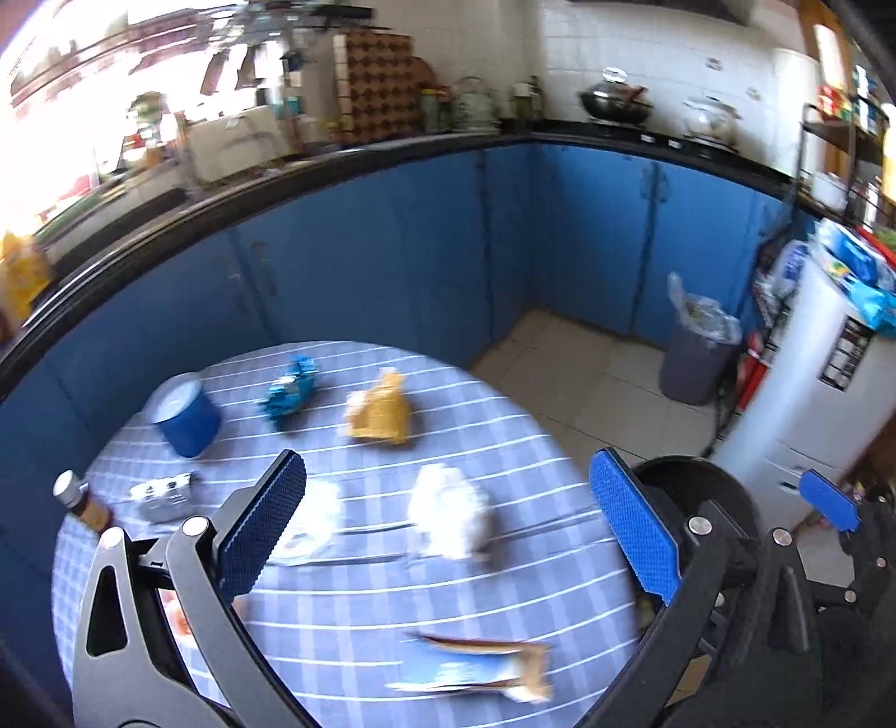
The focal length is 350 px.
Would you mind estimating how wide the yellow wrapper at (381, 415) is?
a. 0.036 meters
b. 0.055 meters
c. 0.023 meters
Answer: b.
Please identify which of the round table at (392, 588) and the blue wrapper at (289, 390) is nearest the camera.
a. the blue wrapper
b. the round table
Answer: b.
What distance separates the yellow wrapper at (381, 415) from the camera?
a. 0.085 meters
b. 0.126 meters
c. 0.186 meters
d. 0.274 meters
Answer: d.
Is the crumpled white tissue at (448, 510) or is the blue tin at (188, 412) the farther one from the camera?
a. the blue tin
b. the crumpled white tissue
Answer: a.
